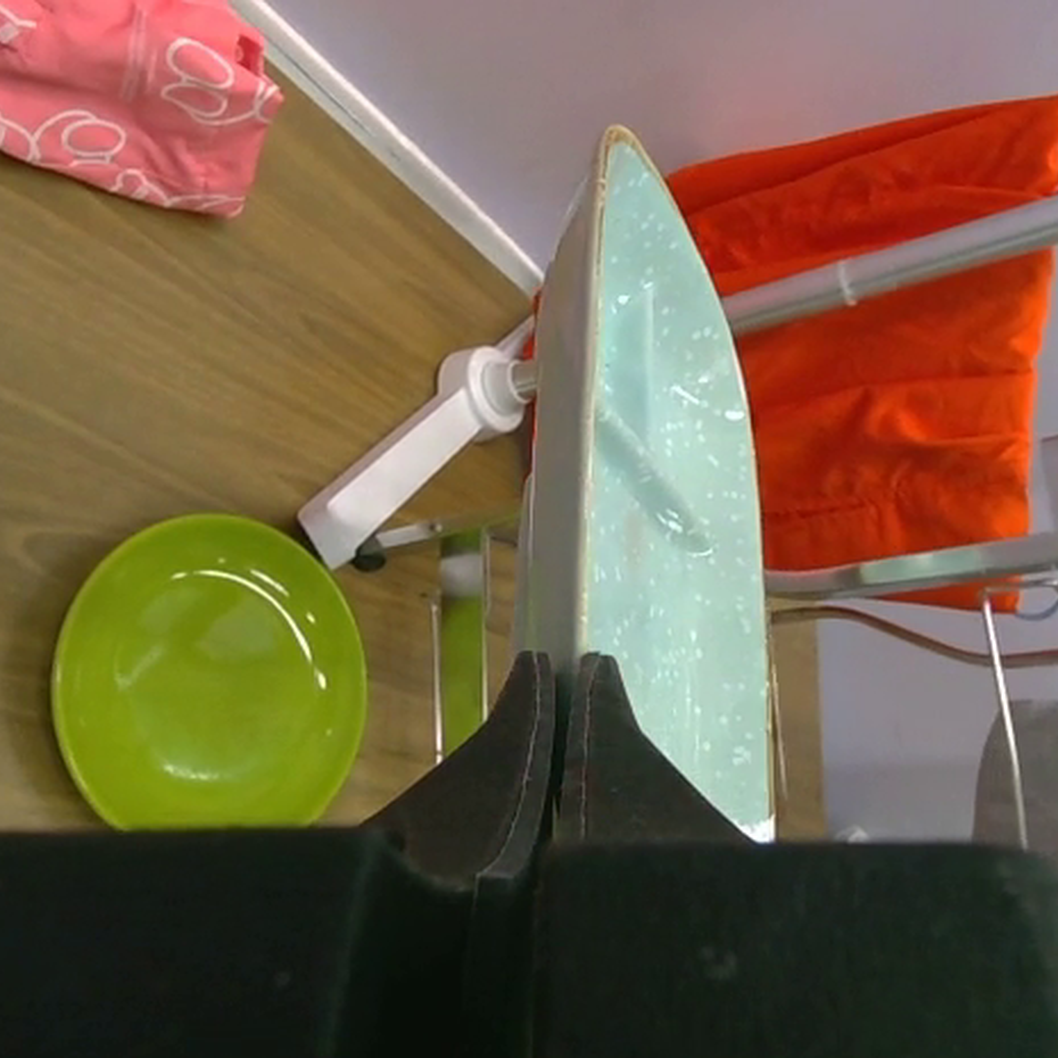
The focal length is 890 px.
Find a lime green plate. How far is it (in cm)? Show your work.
Location: (208, 658)
Edges: (52, 673), (362, 668)
Apparent size = √((362 − 52)² + (673 − 668)²) = 310 px
Physical size ≈ 14.4 cm
Depth = focal length × physical size / apparent size = 890 × 14.4 / 310 = 41.3 cm
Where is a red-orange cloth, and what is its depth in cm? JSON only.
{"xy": [890, 399], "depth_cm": 47.4}
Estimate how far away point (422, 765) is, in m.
0.50
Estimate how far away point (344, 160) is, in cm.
53.1
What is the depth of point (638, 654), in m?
0.20
